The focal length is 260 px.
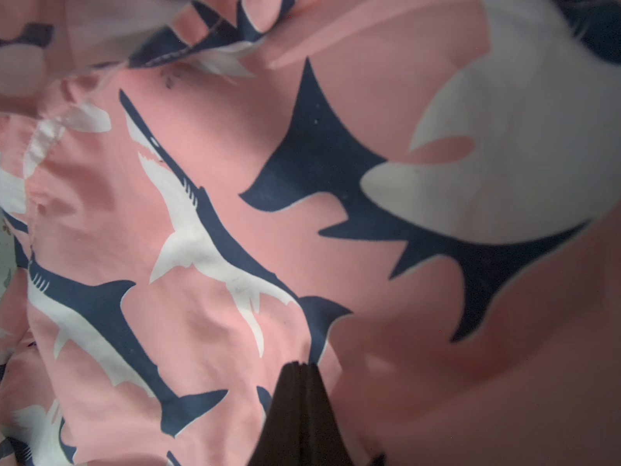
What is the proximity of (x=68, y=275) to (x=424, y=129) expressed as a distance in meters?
0.187

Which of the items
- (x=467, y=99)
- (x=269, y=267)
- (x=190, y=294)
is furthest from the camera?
(x=190, y=294)

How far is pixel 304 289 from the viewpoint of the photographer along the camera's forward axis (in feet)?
0.342

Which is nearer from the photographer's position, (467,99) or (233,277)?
(467,99)

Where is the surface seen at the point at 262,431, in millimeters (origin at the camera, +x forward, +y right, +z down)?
(63, -12, 44)

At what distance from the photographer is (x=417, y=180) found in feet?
0.293

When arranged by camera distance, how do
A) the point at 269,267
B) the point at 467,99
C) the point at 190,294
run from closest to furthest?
1. the point at 467,99
2. the point at 269,267
3. the point at 190,294

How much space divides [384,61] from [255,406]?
0.149m

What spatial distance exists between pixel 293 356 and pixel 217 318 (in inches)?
1.69

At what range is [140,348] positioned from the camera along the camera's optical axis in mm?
143

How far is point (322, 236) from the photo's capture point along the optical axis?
0.316 feet

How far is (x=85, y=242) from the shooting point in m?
0.137

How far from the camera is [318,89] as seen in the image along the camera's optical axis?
0.284ft

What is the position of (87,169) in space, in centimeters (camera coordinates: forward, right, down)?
(12.4, -10.9, -2.9)

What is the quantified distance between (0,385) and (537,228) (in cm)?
31.9

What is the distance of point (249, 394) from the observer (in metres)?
0.131

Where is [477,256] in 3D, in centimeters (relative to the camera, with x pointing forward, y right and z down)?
(9.4, 5.9, 0.8)

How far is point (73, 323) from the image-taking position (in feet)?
0.481

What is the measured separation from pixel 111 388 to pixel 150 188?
4.30 inches

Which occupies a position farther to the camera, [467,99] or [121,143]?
[121,143]

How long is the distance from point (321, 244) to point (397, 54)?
63 mm

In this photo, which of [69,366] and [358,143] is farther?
[69,366]

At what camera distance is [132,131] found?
10.2 cm
